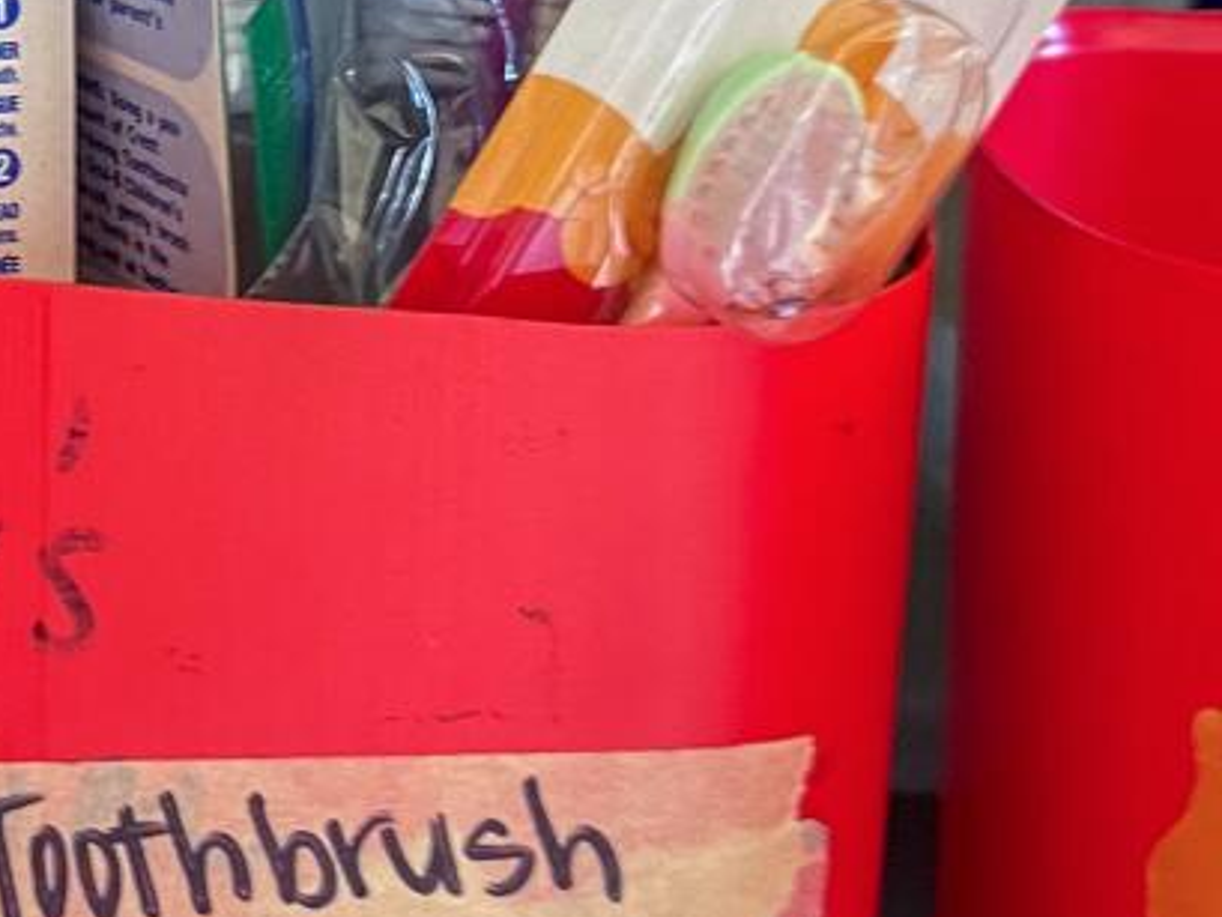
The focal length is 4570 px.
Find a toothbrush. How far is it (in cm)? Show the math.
Location: (814, 162)
Opposite edges: (661, 321), (951, 25)
Size in pixels = √((951 - 661)² + (321 - 25)²) = 414 px
Real size ≈ 4.7 cm
Distance = focal length · real size / size in pixels = 4570 · 4.7 / 414 = 51.9 cm
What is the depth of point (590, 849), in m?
0.532
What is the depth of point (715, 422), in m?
0.521
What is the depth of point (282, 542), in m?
0.523
